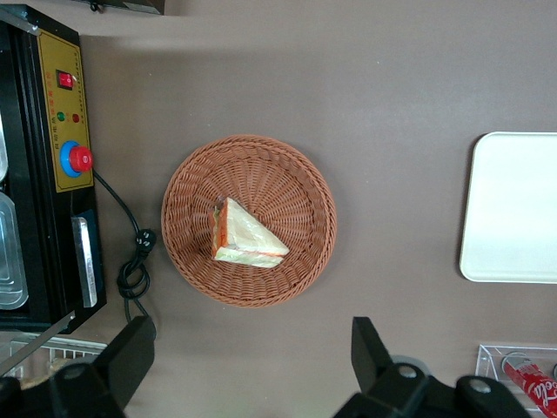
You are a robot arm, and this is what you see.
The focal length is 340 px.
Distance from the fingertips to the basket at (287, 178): 43.0 cm.
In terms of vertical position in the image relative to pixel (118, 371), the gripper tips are further up.
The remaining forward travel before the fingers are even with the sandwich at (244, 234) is 35.7 cm.
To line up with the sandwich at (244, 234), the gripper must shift left.
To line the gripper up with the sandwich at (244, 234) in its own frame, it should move 4.1 cm to the left and 4.0 cm down.
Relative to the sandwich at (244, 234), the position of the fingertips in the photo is lower.
